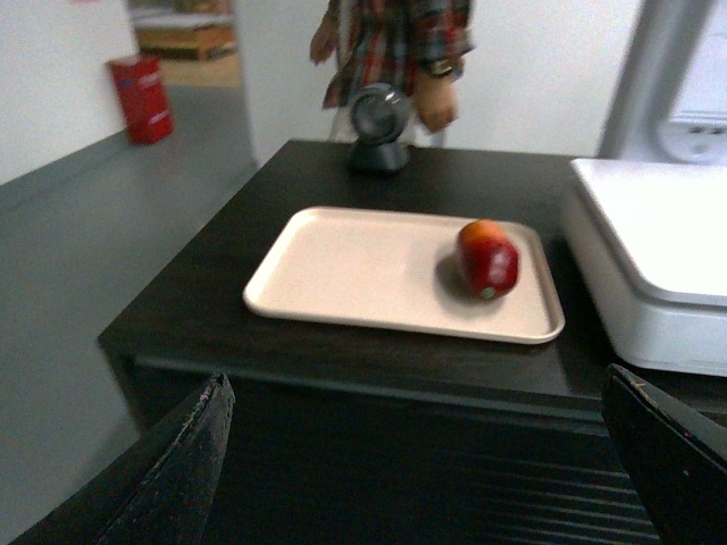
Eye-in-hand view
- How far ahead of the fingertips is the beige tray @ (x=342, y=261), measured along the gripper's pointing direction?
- 38.1 cm
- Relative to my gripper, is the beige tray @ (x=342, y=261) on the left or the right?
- left
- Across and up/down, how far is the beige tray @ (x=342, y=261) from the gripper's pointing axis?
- left: 4.4 cm; down: 17.2 cm
